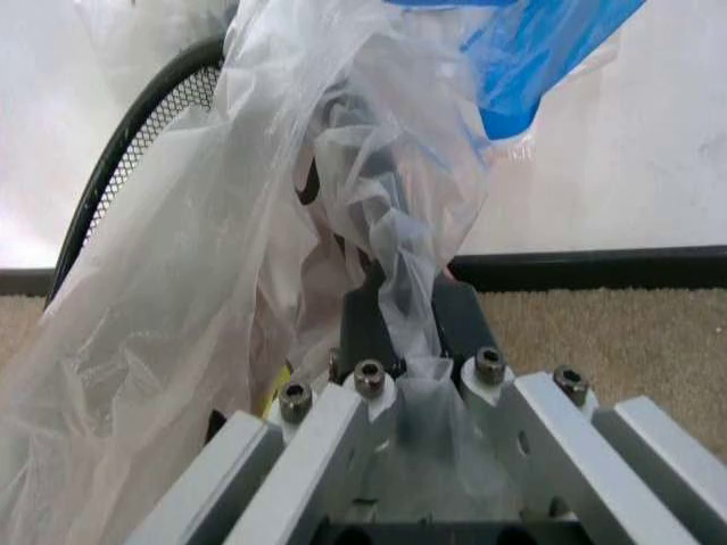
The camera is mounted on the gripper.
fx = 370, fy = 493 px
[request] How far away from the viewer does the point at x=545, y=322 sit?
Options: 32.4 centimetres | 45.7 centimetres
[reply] 45.7 centimetres
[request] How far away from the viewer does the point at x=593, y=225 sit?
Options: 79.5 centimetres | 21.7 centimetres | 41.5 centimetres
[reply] 41.5 centimetres
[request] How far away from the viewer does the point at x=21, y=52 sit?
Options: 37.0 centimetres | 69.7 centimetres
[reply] 37.0 centimetres
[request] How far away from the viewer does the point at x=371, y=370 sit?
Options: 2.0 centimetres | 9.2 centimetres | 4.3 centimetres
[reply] 9.2 centimetres
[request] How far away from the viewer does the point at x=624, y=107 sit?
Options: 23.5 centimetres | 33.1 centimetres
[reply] 33.1 centimetres
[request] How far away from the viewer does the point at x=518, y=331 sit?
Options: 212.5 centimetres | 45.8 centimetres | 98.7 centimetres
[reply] 45.8 centimetres
